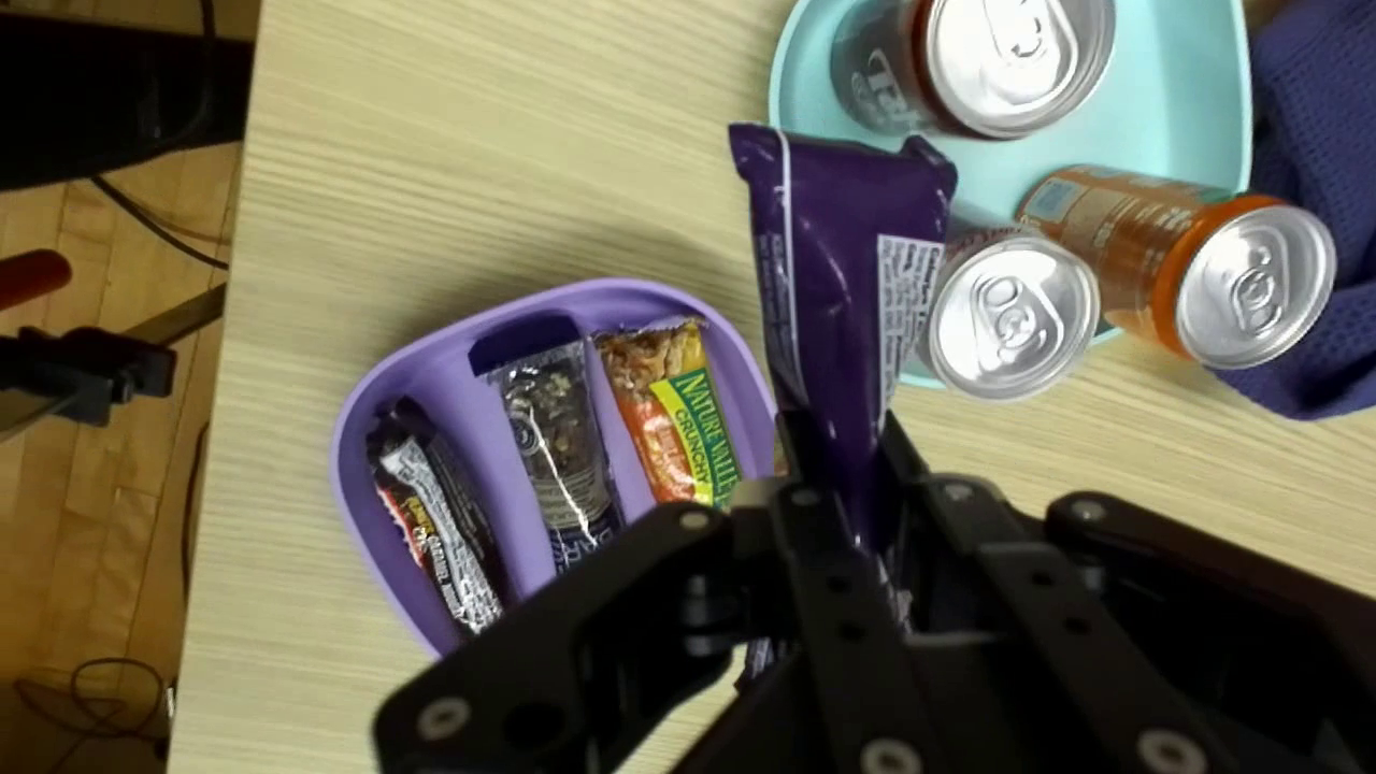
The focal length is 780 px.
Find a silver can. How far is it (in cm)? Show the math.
Location: (1009, 317)
Edge pixels: (1000, 400), (1027, 231)
Apparent size = sqrt((1027 - 1000)**2 + (400 - 231)**2) = 171 px
Physical size ~ 5.5 cm
Distance = focal length * physical size / apparent size = 780 * 5.5 / 171 = 25.1 cm
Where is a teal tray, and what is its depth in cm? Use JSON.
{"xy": [1173, 108], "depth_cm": 33.2}
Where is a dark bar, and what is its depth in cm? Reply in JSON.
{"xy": [436, 516], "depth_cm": 33.9}
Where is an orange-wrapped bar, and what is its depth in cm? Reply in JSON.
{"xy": [673, 420], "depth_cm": 32.5}
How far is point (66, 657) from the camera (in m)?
1.180
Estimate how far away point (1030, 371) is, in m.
0.252
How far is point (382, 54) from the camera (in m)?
0.295
